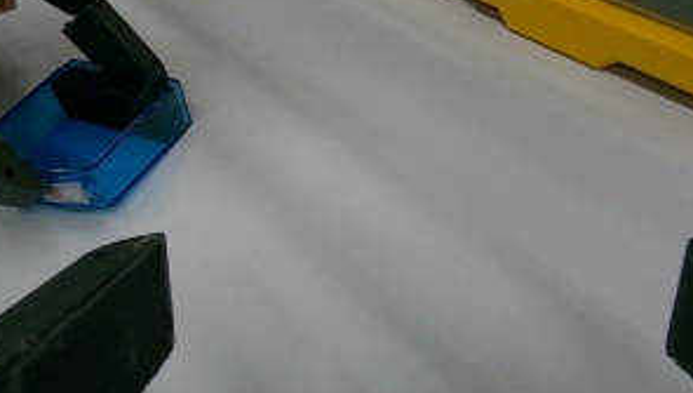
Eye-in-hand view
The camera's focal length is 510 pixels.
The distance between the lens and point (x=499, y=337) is 14.9 cm.
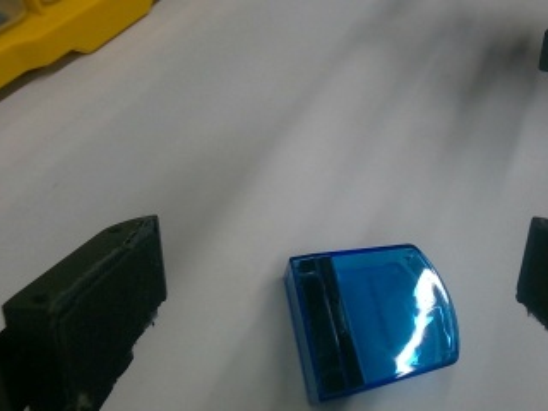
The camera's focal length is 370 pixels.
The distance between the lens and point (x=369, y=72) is 22.9 cm.
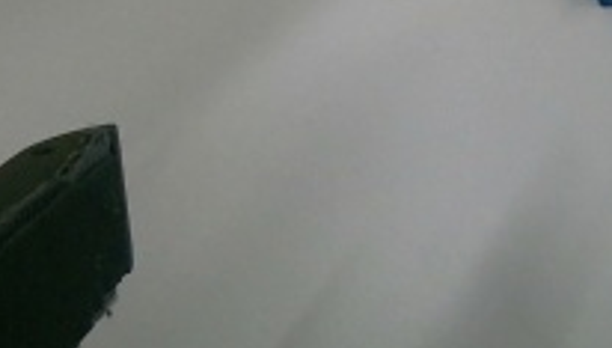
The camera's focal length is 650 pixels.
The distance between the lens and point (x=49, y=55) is 18.0 cm.
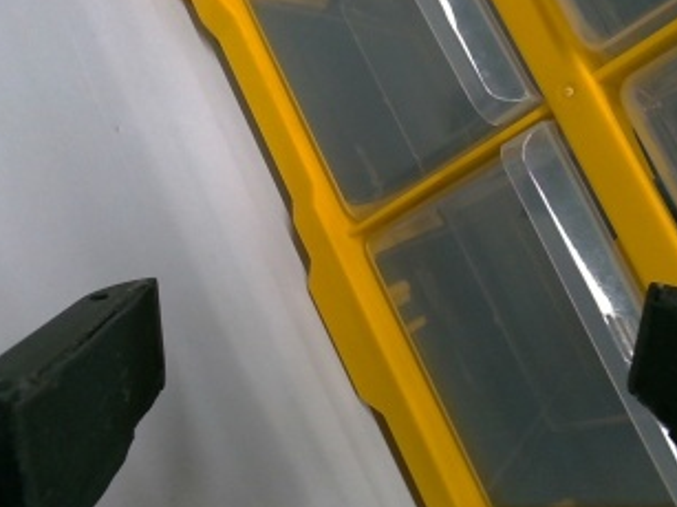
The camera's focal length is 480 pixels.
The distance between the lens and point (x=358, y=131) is 17.2 cm.
